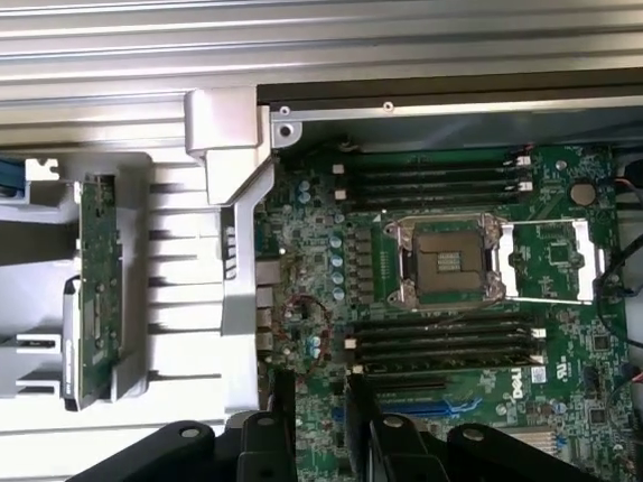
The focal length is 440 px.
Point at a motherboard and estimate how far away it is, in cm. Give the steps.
Pixel: (439, 271)
Edges: (438, 151), (445, 433)
Size in pixels = sqrt((445 - 438)^2 + (433 - 151)^2) = 282 px
Real size: about 22.7 cm
Distance from the camera = focal length * real size / size in pixels = 440 * 22.7 / 282 = 35.4 cm
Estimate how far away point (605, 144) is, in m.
0.36
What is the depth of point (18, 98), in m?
0.39
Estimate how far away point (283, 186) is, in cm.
36.0
